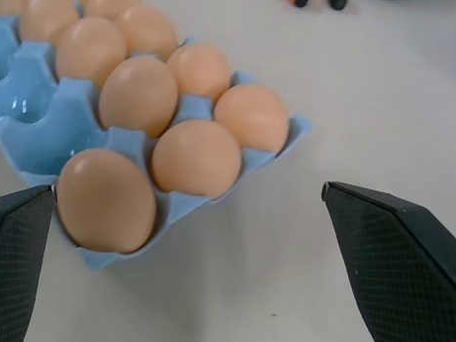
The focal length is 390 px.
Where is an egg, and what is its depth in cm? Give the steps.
Pixel: (106, 202)
Endpoints: (106, 150), (106, 251)
Size in the image = 251 - 150 = 101 px
True size ~ 4.3 cm
Distance from the camera = focal length * true size / size in the image = 390 * 4.3 / 101 = 16.6 cm
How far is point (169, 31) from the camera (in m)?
0.255
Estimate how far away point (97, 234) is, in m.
0.161
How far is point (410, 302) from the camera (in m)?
0.067
